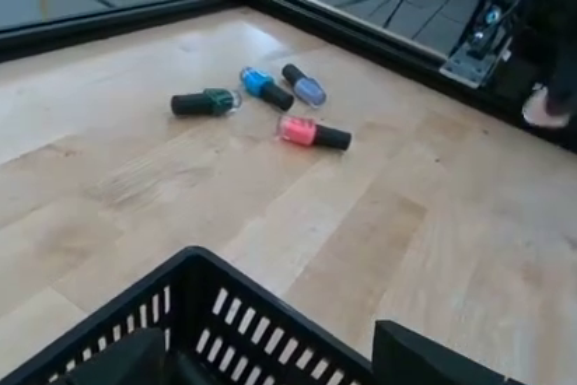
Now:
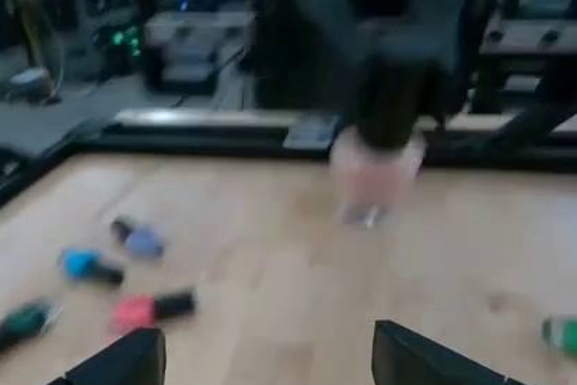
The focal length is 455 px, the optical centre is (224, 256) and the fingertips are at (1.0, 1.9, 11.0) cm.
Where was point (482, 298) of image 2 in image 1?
[565, 237]
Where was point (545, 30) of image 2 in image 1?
out of view
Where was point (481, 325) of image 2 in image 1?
[560, 252]
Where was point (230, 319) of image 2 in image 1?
[369, 168]
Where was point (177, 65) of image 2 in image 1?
out of view
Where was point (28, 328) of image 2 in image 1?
[220, 107]
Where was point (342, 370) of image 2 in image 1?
[446, 231]
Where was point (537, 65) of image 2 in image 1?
out of view
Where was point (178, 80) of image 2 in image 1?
out of view
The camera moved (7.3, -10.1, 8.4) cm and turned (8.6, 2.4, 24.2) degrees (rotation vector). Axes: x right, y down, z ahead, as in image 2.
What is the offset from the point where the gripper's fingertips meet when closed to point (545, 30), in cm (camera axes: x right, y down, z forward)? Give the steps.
Match in image 1: out of view, so can't triangulate
Estimated depth ≈ 17.0 cm
Right of the camera ≈ 12.2 cm
Down from the camera ≈ -8.6 cm
Offset = (right, down, depth) - fingertips = (12.2, -8.6, 17.0) - (1.0, 1.9, 11.0) = (11.2, -10.5, 6.0) cm
Between the fingers? no
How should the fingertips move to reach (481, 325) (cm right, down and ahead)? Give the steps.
Match in image 1: (560, 252)
Lens distortion: small
Corrected for the turn = (560, 252) rotated by (-8.6, -2.4, -24.2) degrees = (512, 189)
Disparity in y = 189 - 325 = -136 px
Pixels from centre = 189 - 256 = -67 px
Depth = (focal length × move down - pixels from centre × move ahead) / disparity = (455 × (-10.1) - (-67) × 8.4) / (-136) = (-4595.5 - (-562.8)) / (-136) = -4032.7 / (-136) = 29.7 cm
Right of the camera = (x - centre x) × depth / focal length = (481 - 224) × 29.7 / 455 = 16.8 cm
Down from the camera = (y - centre y) × depth / focal length = (325 - 256) × 29.7 / 455 = 4.5 cm
Offset = (right, down, depth) - fingertips = (16.8, 4.5, 29.7) - (1.0, 1.9, 11.0) = (15.8, 2.6, 18.7) cm
Between the fingers? no
